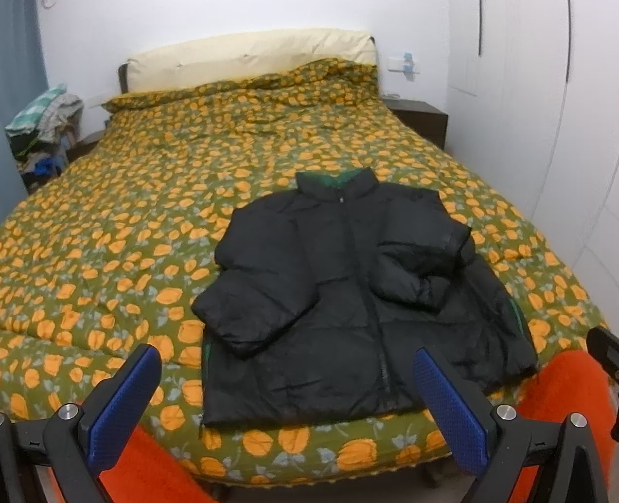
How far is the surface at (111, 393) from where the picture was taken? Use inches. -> About 2.7 inches.
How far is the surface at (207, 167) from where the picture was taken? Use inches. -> About 37.6 inches.
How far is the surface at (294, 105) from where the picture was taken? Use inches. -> About 58.3 inches.
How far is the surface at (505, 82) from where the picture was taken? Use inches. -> About 48.1 inches.
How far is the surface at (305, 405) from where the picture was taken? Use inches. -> About 12.4 inches.
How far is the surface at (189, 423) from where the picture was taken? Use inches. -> About 12.2 inches.
